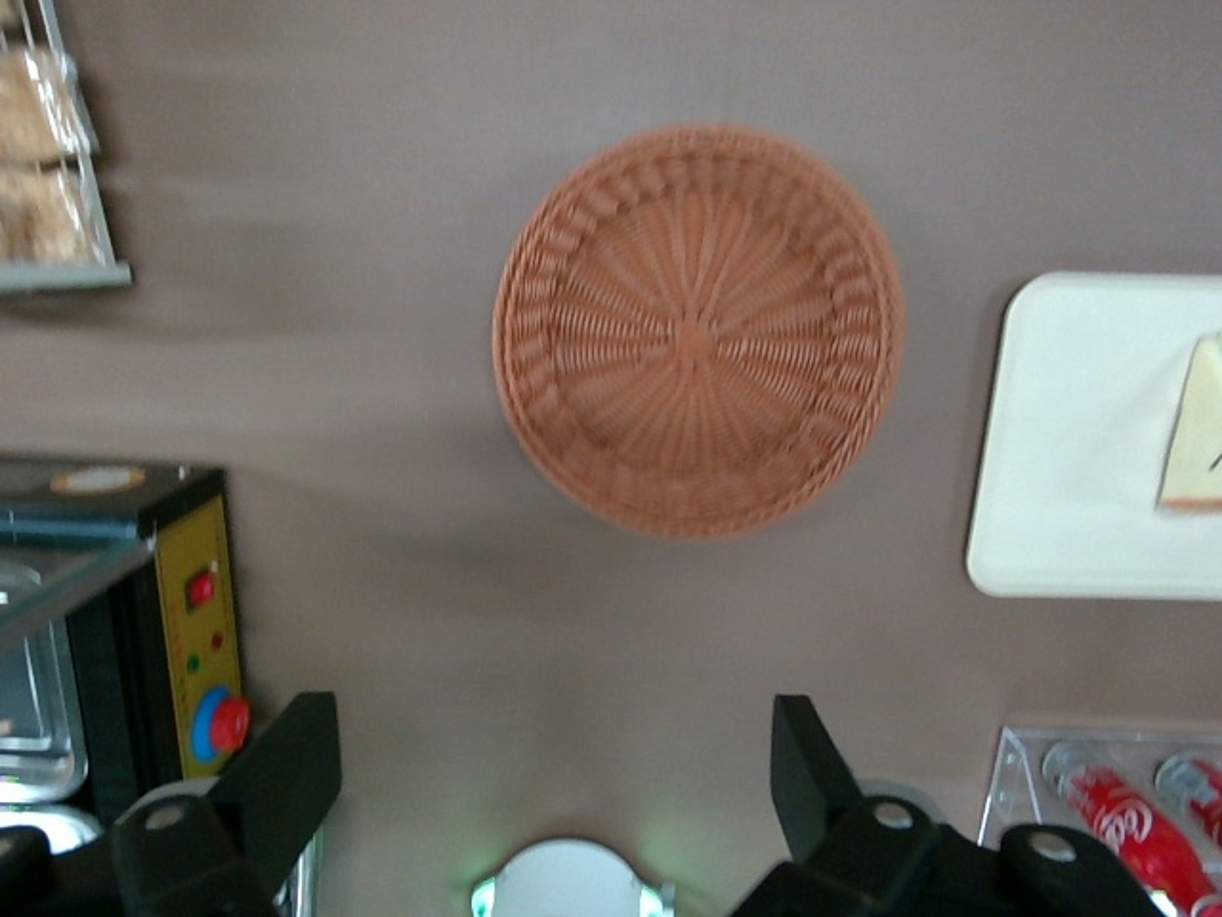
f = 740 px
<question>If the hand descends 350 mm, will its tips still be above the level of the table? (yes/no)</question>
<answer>Yes.</answer>
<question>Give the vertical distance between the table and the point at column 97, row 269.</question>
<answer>37 mm.</answer>
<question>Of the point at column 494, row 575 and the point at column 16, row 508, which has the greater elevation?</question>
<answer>The point at column 16, row 508.</answer>
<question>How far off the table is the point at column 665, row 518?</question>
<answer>46 mm.</answer>
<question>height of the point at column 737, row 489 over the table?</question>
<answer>29 mm.</answer>
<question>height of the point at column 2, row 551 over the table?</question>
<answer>129 mm.</answer>
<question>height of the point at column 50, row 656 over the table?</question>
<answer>120 mm.</answer>
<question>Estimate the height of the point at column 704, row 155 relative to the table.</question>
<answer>52 mm.</answer>
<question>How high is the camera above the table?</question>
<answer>590 mm.</answer>
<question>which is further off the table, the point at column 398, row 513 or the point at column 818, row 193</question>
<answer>The point at column 818, row 193.</answer>
